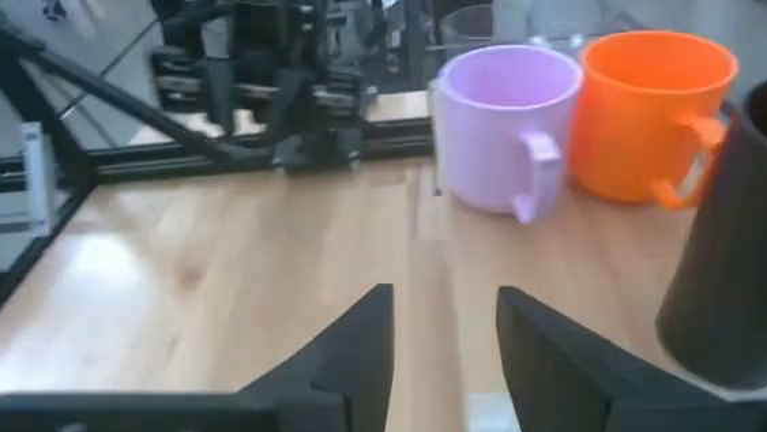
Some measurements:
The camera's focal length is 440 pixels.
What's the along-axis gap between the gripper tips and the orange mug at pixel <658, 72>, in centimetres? about 22.0 cm
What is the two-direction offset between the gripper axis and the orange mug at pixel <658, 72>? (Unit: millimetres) right: 160 mm, then up: 60 mm
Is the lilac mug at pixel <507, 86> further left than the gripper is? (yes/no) no
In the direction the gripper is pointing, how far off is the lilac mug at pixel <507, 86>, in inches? about 9.2 in
